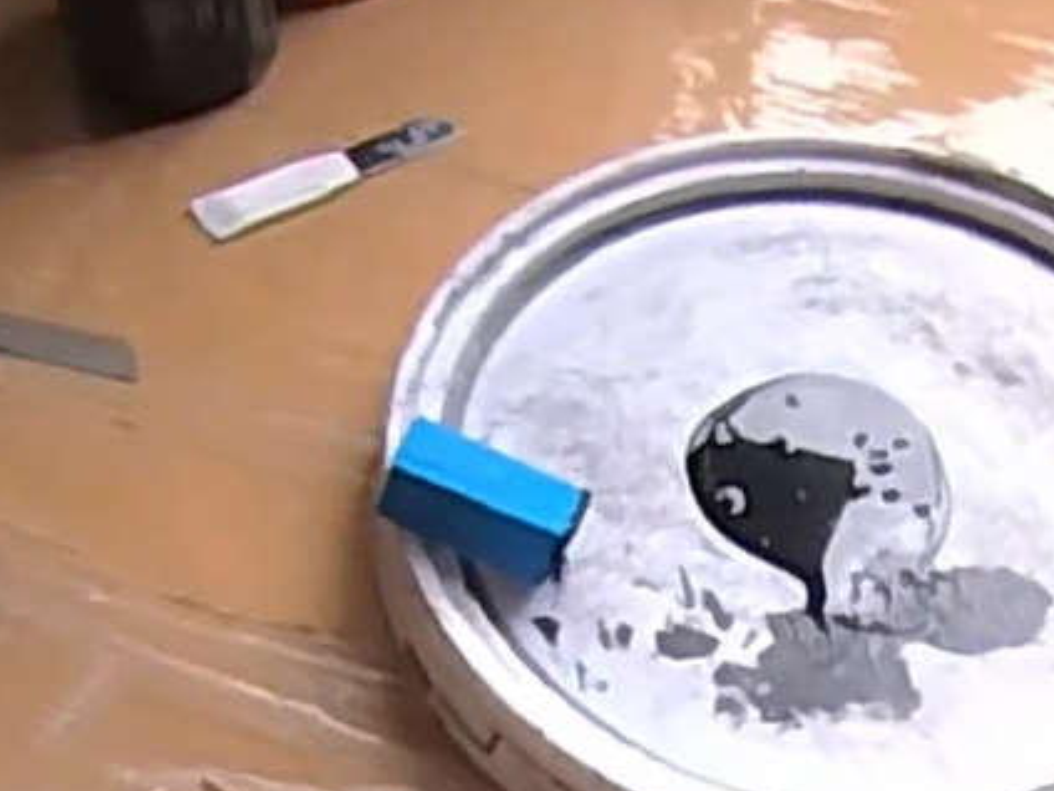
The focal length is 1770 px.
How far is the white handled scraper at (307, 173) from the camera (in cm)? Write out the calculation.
Edges: (197, 225), (454, 124)
Actual size ≈ 10.6 cm
Size in the image = √((454 − 197)² + (225 − 124)²) = 276 px
Depth = focal length × actual size ÷ size in the image = 1770 × 10.6 ÷ 276 = 68.0 cm
